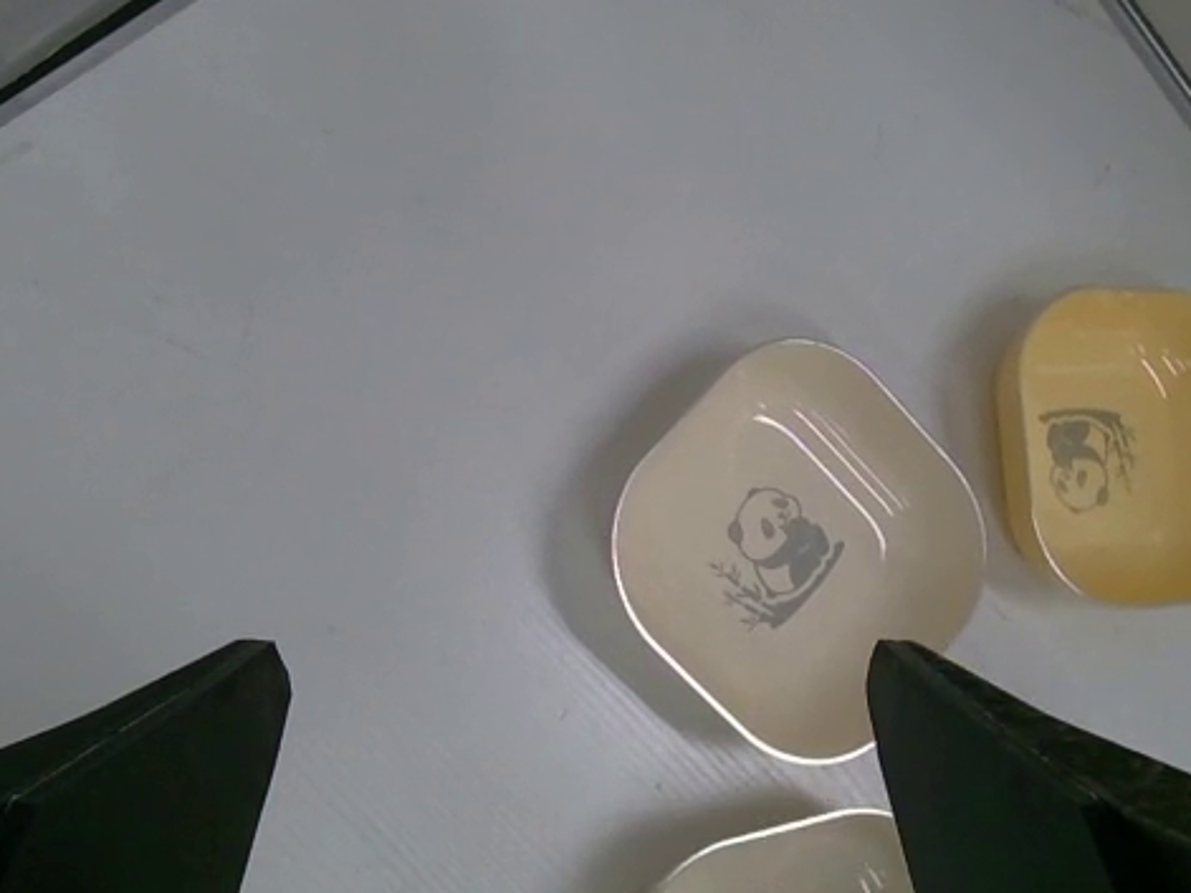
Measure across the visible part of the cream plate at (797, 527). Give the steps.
Actual size ≈ 14.1 cm
Edge pixels: (686, 676), (920, 431)
Apparent size = √((920 - 686)² + (676 - 431)²) = 339 px
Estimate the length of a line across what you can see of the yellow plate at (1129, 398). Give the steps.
Actual size ≈ 13.9 cm
Edge pixels: (1122, 292), (1148, 602)
Apparent size = √((1148 - 1122)² + (602 - 292)²) = 311 px
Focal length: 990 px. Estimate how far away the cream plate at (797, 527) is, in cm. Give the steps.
Distance = focal length × actual size / apparent size = 990 × 14.1 / 339 = 41.2 cm
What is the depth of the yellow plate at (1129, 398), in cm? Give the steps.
Distance = focal length × actual size / apparent size = 990 × 13.9 / 311 = 44.2 cm
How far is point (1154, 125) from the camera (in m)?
0.499
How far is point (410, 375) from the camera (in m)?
0.361
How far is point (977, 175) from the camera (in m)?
0.457
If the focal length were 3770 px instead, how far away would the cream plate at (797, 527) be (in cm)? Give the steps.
Distance = focal length × actual size / apparent size = 3770 × 14.1 / 339 = 156.8 cm
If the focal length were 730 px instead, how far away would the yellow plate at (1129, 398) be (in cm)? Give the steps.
Distance = focal length × actual size / apparent size = 730 × 13.9 / 311 = 32.6 cm
